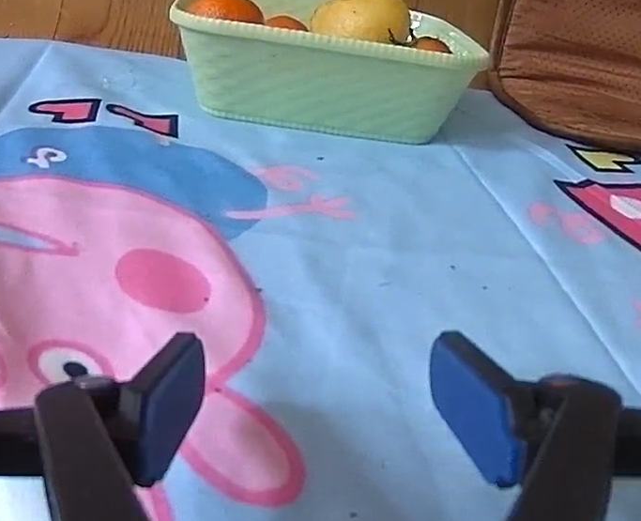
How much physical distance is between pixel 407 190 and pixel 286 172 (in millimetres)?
55

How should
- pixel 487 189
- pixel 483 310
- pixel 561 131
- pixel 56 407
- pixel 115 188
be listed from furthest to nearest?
pixel 561 131, pixel 487 189, pixel 115 188, pixel 483 310, pixel 56 407

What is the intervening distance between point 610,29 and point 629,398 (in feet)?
1.362

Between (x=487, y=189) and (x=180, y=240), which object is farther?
(x=487, y=189)

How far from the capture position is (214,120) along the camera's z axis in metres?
0.355

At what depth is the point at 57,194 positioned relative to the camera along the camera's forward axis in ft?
0.838

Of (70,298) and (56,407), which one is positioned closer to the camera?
(56,407)

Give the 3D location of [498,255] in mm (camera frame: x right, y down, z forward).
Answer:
(71, -1, 273)

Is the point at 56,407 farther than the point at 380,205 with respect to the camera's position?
No

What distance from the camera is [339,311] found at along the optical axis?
22.7 centimetres

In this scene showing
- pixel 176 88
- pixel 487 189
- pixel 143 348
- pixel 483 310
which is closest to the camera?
pixel 143 348

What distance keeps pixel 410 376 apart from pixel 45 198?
0.494 ft

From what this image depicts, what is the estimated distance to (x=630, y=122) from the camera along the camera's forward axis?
1.500 ft

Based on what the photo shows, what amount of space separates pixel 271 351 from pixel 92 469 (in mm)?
126

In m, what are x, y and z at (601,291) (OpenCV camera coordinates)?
(0.111, 0.014, 0.263)

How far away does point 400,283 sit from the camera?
0.812 ft

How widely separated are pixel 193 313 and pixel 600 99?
407 millimetres

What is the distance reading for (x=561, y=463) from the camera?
8.0cm

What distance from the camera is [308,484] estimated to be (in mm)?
164

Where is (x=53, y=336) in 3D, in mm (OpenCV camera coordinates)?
(-77, 23, 191)

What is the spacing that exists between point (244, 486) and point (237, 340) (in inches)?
2.19

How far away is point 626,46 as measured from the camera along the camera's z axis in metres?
0.529

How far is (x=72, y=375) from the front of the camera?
18.0 cm
